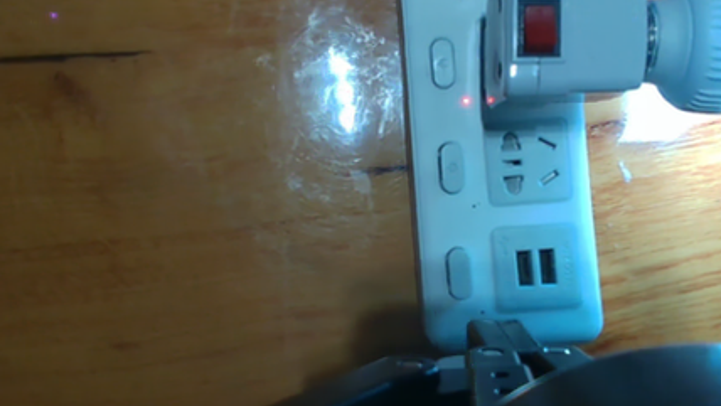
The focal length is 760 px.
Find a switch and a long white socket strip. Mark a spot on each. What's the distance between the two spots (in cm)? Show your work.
Switch: at (443, 64), depth ≈ 30.6 cm
Long white socket strip: at (480, 236), depth ≈ 30.3 cm
Difference across the image ≈ 7.0 cm
Depth difference = 30.6 - 30.3 = 0.3 cm
Distance = √(difference across the image² + depth difference²) = √(7.0² + 0.3²) = 7.0 cm
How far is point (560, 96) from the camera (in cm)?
25.1
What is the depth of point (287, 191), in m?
0.335
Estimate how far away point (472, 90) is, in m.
0.306
